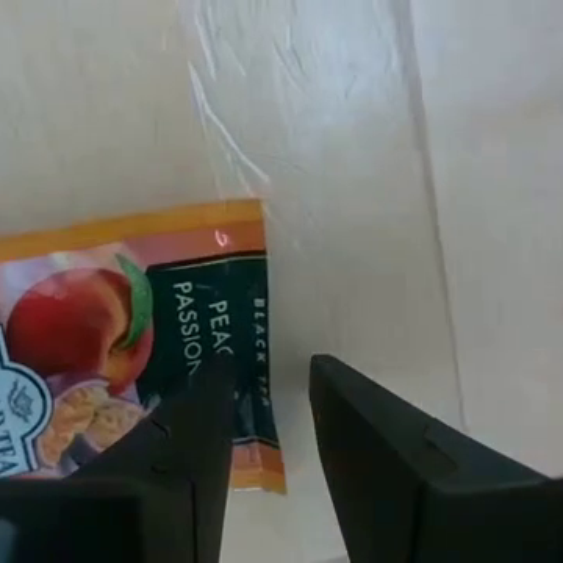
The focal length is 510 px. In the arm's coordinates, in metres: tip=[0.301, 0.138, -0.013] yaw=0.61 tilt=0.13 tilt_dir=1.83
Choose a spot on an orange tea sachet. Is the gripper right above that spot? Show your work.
Orange tea sachet: at (74, 368)
Where the gripper would land: (272, 371)
Error right in the image ≈ -0.040 m
Error up in the image ≈ 0.004 m
Image right, in the arm's axes = (cos(yaw), sin(yaw)) = (cos(0.61), sin(0.61)) = (0.820, 0.573)
Image up, in the arm's axes = (-sin(yaw), cos(yaw)) = (-0.573, 0.820)
Move = error right × image right + error up × image up = -0.040 × (0.820, 0.573) + 0.004 × (-0.573, 0.820) = (-0.035, -0.020) m
New position = tip + move = (0.301, 0.138) + (-0.035, -0.020) = (0.266, 0.118) m
Distance to move = √((-0.035)² + (-0.020)²) = 0.040 m
Lined up (within 0.02 m)? 0.040 ≥ 0.02, so no
